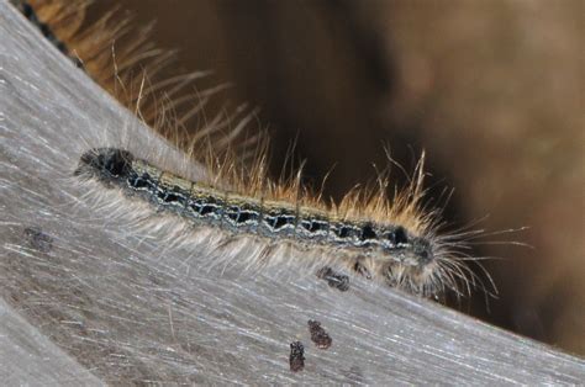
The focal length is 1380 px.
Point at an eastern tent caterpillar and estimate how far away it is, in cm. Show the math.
Pixel: (286, 222)
Opposite edges: (79, 167), (464, 277)
Span in pixels = sqrt((464 - 79)^2 + (277 - 167)^2) = 400 px
Real span: about 2.8 cm
Depth = focal length * real span / span in pixels = 1380 * 2.8 / 400 = 9.7 cm
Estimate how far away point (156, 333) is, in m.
0.094
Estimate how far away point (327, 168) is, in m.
0.118
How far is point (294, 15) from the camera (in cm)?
12.2
